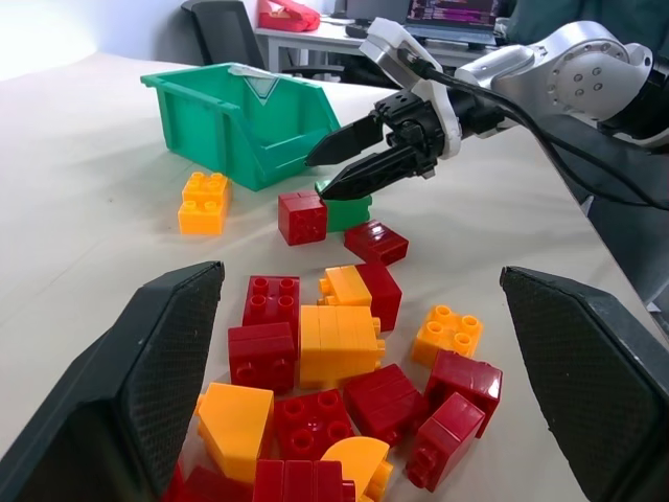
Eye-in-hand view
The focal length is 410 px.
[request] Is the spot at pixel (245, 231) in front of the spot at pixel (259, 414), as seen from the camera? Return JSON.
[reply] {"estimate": false}
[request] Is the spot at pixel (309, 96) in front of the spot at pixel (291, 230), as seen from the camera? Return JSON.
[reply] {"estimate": false}
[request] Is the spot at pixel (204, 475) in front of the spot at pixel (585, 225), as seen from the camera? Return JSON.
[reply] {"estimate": true}
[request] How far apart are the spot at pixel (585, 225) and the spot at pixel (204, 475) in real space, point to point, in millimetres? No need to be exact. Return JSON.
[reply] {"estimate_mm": 398}
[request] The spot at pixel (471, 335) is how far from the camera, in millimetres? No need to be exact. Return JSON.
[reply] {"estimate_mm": 242}
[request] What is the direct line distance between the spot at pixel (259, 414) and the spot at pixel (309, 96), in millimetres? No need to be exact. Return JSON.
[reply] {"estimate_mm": 391}
